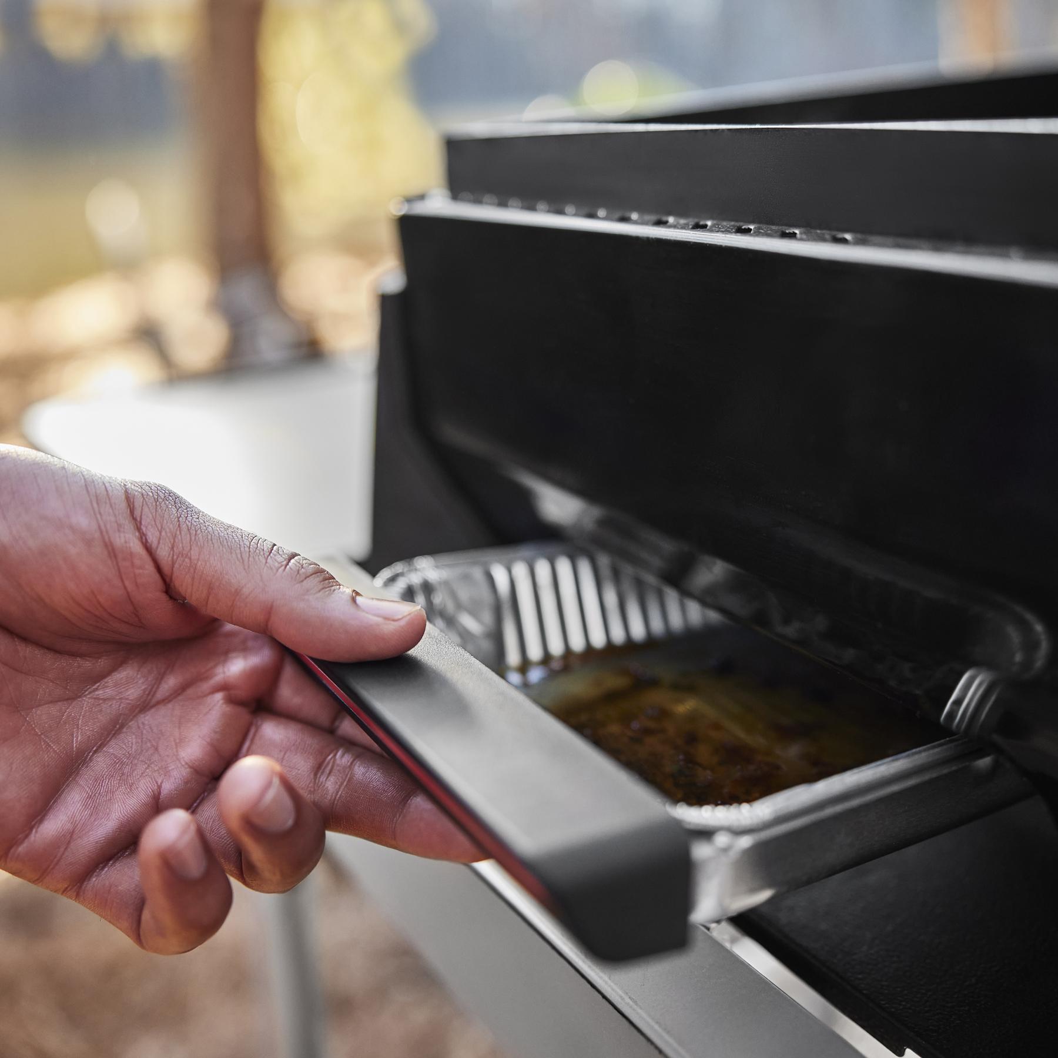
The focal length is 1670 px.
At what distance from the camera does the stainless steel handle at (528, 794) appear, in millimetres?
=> That's 430 mm.
